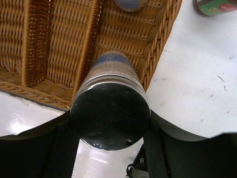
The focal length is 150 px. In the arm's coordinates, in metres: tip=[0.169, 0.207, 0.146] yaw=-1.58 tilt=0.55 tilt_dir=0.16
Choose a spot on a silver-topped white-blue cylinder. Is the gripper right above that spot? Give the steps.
Silver-topped white-blue cylinder: pixel (110, 111)
Going straight down, the gripper lands at: (112, 107)
Offset right in the image ≈ 0.006 m
Offset up in the image ≈ 0.019 m (measured parallel to the ground, though from here the point appears below the landing spot)
Image right, in the arm's axes = (cos(yaw), sin(yaw)) = (cos(-1.58), sin(-1.58)) = (-0.009, -1.000)
Image up, in the arm's axes = (-sin(yaw), cos(yaw)) = (1.000, -0.009)
Move = offset right · image right + offset up · image up = 0.006 · (-0.009, -1.000) + 0.019 · (1.000, -0.009) = (0.019, -0.006) m
New position = tip + move = (0.169, 0.207) + (0.019, -0.006) = (0.188, 0.201) m
Length of the move = √(0.019² + (-0.006)²) = 0.01992 m
Lined up (within 0.02 m)? 0.01992 < 0.02, so yes
